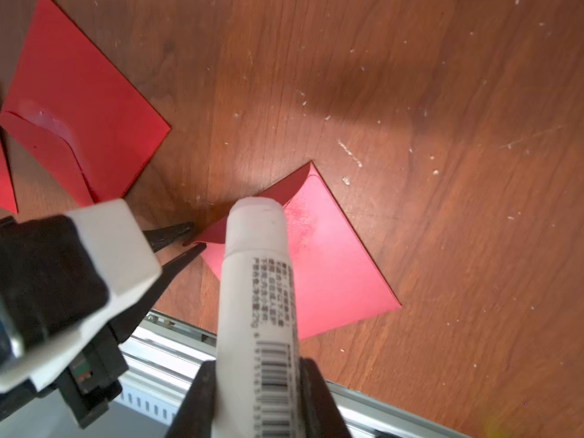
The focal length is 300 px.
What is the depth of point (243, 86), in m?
0.171
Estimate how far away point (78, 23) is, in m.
0.184
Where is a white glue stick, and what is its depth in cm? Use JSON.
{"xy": [257, 427], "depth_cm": 7.1}
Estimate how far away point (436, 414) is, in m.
0.224
